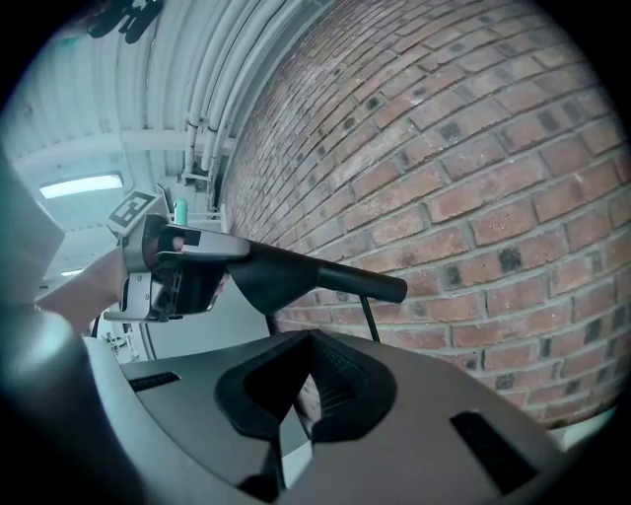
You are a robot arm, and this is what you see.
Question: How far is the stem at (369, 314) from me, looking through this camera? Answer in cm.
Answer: 22.6 cm, roughly.

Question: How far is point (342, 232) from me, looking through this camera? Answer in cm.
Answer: 36.9 cm, roughly.

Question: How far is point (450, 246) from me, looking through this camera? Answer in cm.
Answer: 19.9 cm, roughly.

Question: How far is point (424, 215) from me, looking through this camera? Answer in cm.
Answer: 22.7 cm, roughly.

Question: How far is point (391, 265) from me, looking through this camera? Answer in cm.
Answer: 28.2 cm, roughly.

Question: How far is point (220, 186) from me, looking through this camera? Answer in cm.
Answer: 170.5 cm, roughly.

